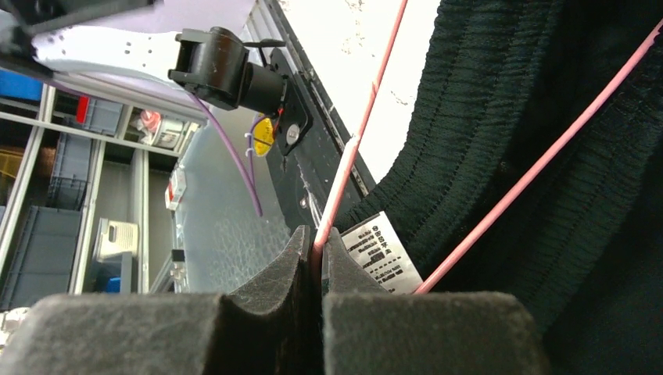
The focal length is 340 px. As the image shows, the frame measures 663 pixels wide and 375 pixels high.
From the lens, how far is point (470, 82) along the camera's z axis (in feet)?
0.505

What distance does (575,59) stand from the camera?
0.180m

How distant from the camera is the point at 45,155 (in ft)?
6.848

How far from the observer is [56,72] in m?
0.464

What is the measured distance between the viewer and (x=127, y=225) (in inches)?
80.03

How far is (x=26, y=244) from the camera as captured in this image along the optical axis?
1734 mm

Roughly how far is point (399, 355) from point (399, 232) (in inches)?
5.29

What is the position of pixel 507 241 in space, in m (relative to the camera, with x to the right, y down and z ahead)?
(0.095, 0.028, 0.185)

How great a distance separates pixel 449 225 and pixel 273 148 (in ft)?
1.269

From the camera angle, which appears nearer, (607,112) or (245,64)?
(607,112)

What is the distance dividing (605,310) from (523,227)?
0.060m

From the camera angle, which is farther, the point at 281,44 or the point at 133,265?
the point at 133,265

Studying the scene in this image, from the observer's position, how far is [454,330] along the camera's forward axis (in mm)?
31

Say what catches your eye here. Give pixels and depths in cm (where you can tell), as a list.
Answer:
- pink hanger (367,117)
- white sewn-in label (383,250): 15.5 cm

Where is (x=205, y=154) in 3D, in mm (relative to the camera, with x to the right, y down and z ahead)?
(-290, -80, 766)

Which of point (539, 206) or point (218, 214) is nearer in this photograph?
point (539, 206)

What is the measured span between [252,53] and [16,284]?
6.010 ft

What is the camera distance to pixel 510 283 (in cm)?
18.6
